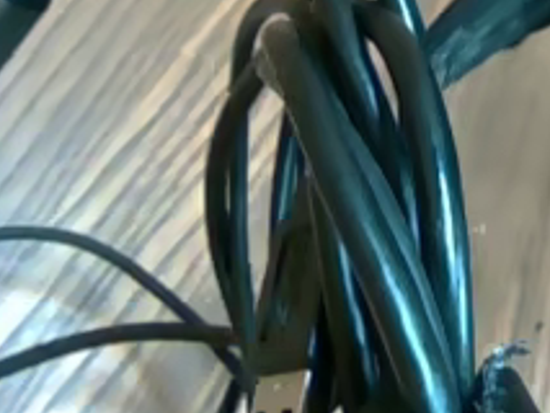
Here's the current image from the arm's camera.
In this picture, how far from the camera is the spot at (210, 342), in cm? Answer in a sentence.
The spot at (210, 342) is at a depth of 29.8 cm.
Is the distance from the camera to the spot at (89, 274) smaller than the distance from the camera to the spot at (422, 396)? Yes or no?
no
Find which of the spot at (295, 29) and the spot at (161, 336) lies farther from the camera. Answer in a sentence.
Comparing the spot at (161, 336) and the spot at (295, 29), the more distant object is the spot at (161, 336).
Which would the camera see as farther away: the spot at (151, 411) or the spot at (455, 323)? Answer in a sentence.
Of the pair the spot at (151, 411) and the spot at (455, 323), the one farther out is the spot at (151, 411).
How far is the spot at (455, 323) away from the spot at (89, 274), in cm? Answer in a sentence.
distance from the spot at (455, 323) to the spot at (89, 274) is roughly 22.3 cm
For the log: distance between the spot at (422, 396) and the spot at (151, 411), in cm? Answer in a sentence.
Measured in 3D, the distance from the spot at (422, 396) to the spot at (151, 411) is 21.7 cm.
